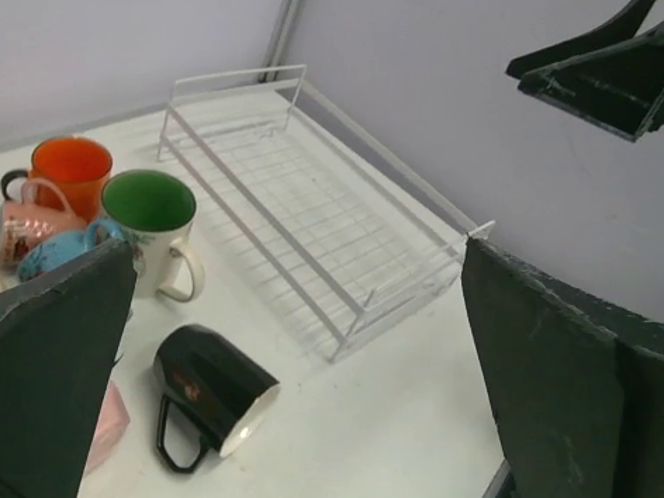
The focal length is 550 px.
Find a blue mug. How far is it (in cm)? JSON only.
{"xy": [59, 249], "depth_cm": 54.5}
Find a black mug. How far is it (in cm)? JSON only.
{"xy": [218, 387], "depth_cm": 49.8}
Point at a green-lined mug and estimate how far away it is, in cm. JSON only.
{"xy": [152, 204], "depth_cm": 64.9}
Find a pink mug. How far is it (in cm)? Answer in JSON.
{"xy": [31, 224], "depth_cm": 58.2}
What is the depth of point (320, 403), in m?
0.602
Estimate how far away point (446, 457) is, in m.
0.597
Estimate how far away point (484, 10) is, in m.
0.824
